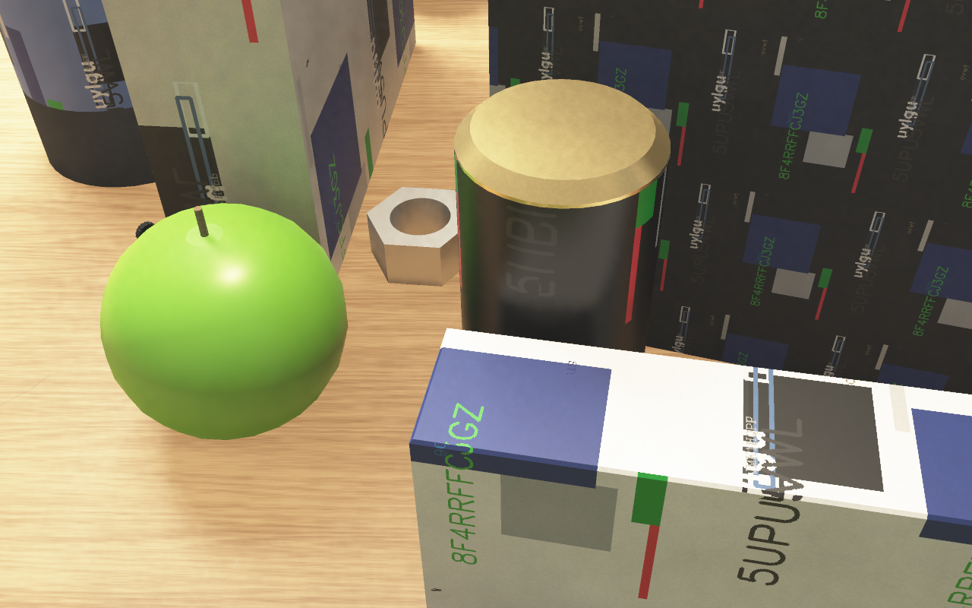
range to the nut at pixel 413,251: 15.3 inches
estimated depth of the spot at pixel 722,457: 8.6 inches
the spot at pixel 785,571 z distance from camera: 9.0 inches
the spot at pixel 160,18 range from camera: 12.5 inches
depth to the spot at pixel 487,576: 10.0 inches
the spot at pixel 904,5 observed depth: 10.3 inches
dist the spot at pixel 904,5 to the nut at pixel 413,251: 7.8 inches
